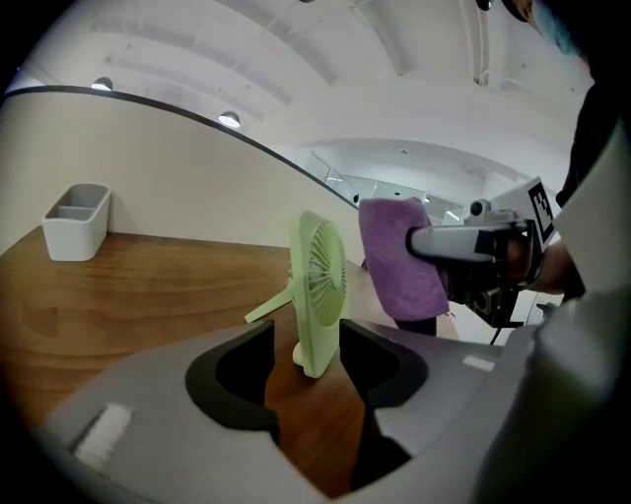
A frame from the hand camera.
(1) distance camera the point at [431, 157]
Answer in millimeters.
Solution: 2046 millimeters, roughly.
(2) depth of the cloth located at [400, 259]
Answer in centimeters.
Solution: Somewhere near 11.1 centimeters.
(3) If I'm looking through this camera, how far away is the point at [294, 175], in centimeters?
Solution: Roughly 42.4 centimeters from the viewpoint.
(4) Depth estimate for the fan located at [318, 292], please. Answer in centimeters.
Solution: 13.3 centimeters from the camera.
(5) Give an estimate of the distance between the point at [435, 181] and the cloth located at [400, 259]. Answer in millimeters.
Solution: Around 3835 millimeters.
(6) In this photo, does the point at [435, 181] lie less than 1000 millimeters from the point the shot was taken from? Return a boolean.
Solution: false
